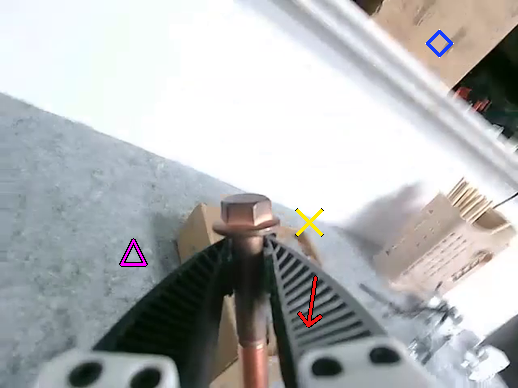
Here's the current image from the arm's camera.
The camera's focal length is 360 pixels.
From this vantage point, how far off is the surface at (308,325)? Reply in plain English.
By my estimate, the surface at (308,325) is 8.7 cm from the camera.
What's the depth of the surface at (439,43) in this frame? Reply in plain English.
The surface at (439,43) appears at a camera distance of 50.6 cm.
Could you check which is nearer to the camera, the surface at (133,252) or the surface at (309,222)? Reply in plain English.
In the depth comparison of the surface at (133,252) and the surface at (309,222), the closer one is the surface at (133,252).
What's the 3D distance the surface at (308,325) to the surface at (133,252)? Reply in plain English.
The estimated distance from the surface at (133,252) to the surface at (308,325) is 27.4 cm.
